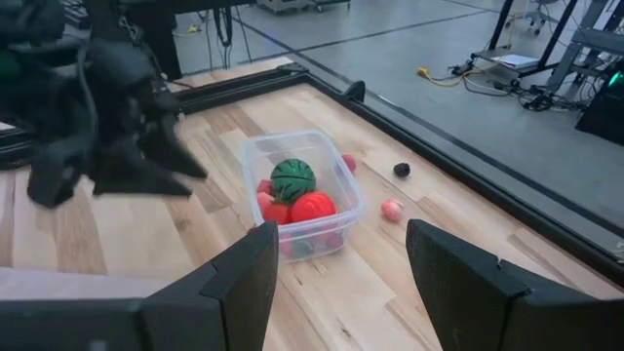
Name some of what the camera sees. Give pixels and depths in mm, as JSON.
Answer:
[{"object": "pink berry", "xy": [391, 209], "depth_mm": 430}]

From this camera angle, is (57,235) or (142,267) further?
(57,235)

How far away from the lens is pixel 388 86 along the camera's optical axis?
9.155 feet

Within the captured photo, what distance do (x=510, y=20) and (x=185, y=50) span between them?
3552mm

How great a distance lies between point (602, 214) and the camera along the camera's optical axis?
1.655 meters

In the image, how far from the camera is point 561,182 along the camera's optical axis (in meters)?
1.850

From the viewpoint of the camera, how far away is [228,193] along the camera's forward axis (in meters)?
0.474

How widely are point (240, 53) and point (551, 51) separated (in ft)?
9.614

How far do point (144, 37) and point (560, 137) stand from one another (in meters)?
2.590

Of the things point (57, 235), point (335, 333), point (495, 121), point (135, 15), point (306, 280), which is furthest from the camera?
point (495, 121)

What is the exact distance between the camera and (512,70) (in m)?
2.919

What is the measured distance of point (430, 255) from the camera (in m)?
0.088

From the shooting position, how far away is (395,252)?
40.0 cm

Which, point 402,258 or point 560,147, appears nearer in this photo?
point 402,258

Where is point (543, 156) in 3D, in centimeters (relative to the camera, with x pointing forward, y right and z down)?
(205.1, 150.8, -13.1)

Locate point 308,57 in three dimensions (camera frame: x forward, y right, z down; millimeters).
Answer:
(3254, -42, -1229)

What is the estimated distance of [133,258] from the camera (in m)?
0.382

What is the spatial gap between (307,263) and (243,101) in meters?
0.436
